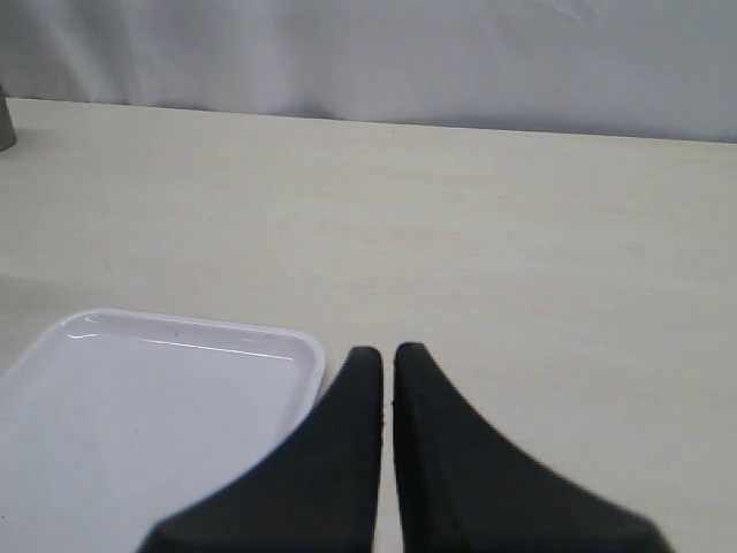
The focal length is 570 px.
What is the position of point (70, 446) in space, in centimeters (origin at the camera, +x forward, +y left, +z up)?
(32.9, 17.0, -11.0)

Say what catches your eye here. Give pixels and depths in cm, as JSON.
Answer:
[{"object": "tray", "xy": [195, 330], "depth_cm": 39.6}]

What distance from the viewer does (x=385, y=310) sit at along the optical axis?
0.424m

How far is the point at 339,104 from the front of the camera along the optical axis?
73.6cm

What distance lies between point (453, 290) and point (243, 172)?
29.2cm

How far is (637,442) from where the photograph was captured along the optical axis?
327mm

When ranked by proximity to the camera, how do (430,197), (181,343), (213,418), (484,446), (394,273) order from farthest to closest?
(430,197) > (394,273) > (181,343) > (213,418) > (484,446)

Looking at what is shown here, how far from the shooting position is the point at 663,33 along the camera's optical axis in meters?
0.624

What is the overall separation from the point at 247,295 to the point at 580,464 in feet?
0.849

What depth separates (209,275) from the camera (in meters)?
0.461

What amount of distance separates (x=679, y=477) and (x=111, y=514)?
302 mm

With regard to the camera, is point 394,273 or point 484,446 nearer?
point 484,446

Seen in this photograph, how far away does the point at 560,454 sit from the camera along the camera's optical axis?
0.321 metres

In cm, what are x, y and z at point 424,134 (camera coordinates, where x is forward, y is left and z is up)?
(69.9, -7.0, 14.9)

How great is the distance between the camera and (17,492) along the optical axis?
1.002 feet

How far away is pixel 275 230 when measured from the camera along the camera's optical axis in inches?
20.36

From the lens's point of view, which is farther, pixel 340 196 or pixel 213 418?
pixel 340 196
